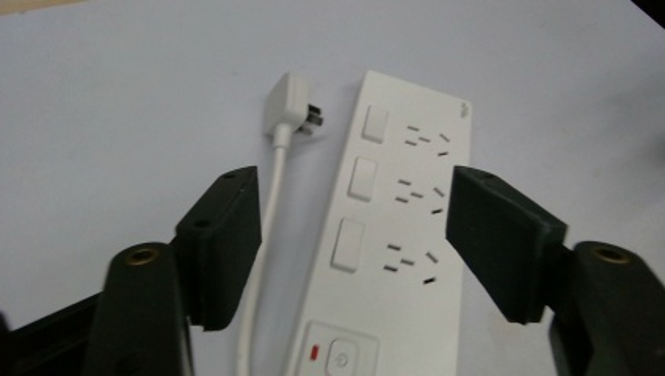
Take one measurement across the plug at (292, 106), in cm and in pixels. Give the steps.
Real size ≈ 3.3 cm
Edges: (266, 121), (307, 99)
Size in pixels = √((307 − 266)² + (121 − 99)²) = 47 px
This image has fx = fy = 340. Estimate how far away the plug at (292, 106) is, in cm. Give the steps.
Depth = focal length × real size / size in pixels = 340 × 3.3 / 47 = 23.9 cm
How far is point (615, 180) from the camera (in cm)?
28.4
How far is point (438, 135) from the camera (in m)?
0.238
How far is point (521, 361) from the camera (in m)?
0.206
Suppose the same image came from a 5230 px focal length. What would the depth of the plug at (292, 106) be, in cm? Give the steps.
Depth = focal length × real size / size in pixels = 5230 × 3.3 / 47 = 367.2 cm
